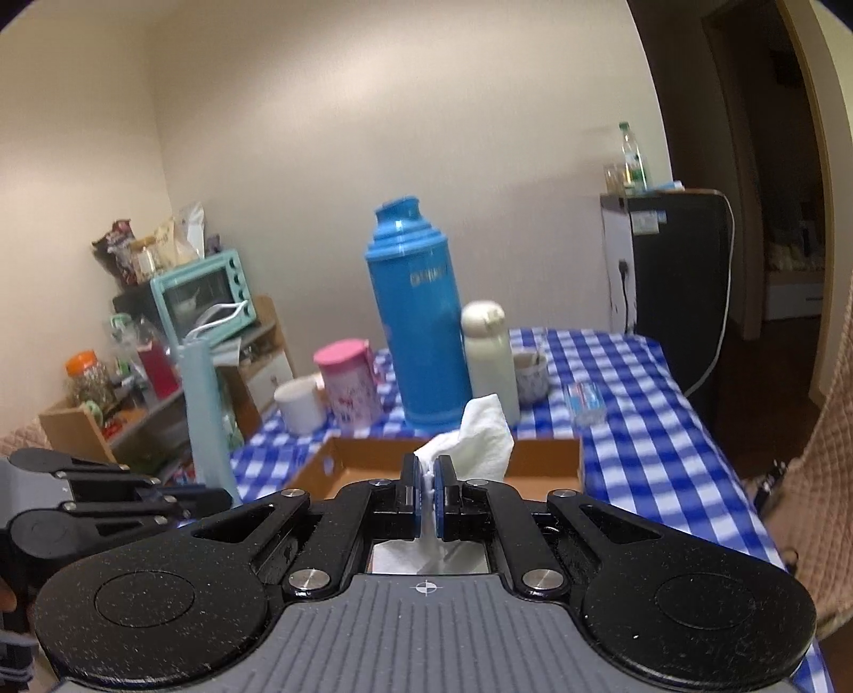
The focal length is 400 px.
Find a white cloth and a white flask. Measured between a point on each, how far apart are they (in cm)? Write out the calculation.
White cloth: pixel (481, 446), depth ≈ 14.6 cm
White flask: pixel (490, 364), depth ≈ 54.8 cm
Offset across the image ≈ 7.7 cm
Depth offset = 54.8 - 14.6 = 40.2 cm
Total distance = sqrt(offset across the image^2 + depth offset^2) = sqrt(7.7^2 + 40.2^2) = 40.9 cm
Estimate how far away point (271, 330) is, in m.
1.46
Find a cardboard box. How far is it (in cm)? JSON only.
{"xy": [543, 465], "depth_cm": 45.3}
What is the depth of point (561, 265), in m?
1.19
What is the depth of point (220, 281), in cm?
128.3
